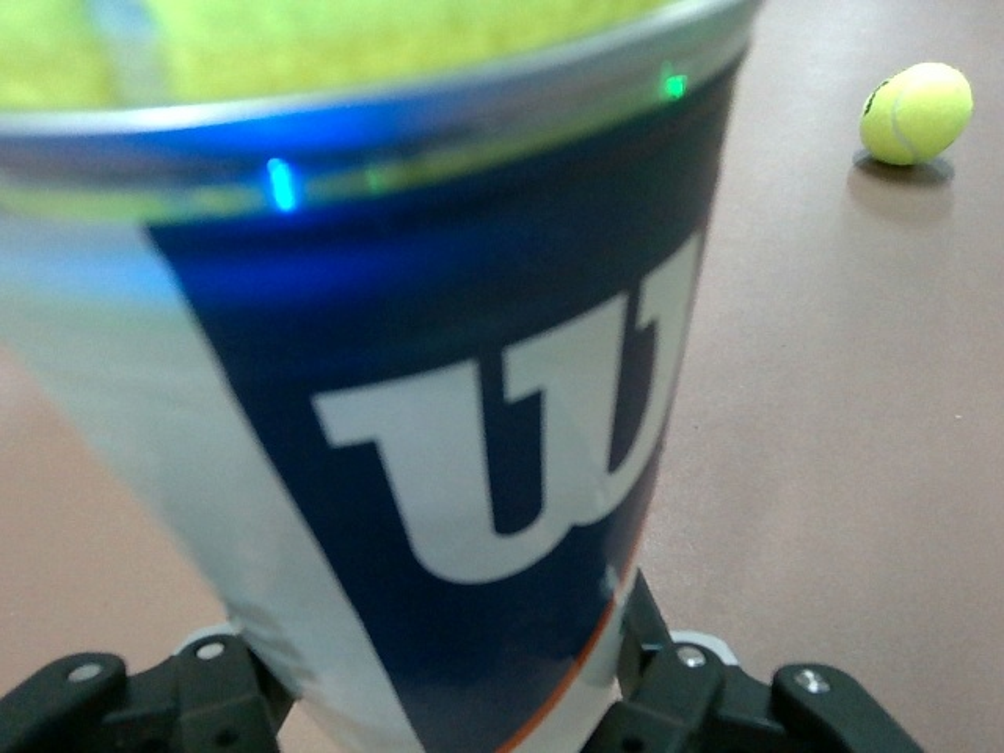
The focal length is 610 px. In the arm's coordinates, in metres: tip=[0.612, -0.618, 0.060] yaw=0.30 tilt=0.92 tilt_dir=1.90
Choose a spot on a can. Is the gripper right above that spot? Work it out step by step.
Can: at (457, 424)
Going straight down, the gripper lands at: (486, 697)
Error right in the picture ≈ 0.011 m, ignoring height (the point only appears left of the landing spot because of the viewpoint)
Error up in the picture ≈ -0.038 m, ignoring height (the point only appears above the landing spot because of the viewpoint)
Picture right, in the arm's axes = (cos(yaw), sin(yaw)) = (cos(0.30), sin(0.30)) = (0.955, 0.296)
Picture up, in the arm's axes = (-sin(yaw), cos(yaw)) = (-0.296, 0.955)
Move = error right × picture right + error up × picture up = 0.011 × (0.955, 0.296) + (-0.038) × (-0.296, 0.955) = (0.022, -0.033) m
Goal = tip + move = (0.612, -0.618) + (0.022, -0.033) = (0.634, -0.651) m
Length of the move = √(0.022² + (-0.033)²) = 0.040 m
Lined up (within 0.02 m)? 0.040 ≥ 0.02, so no
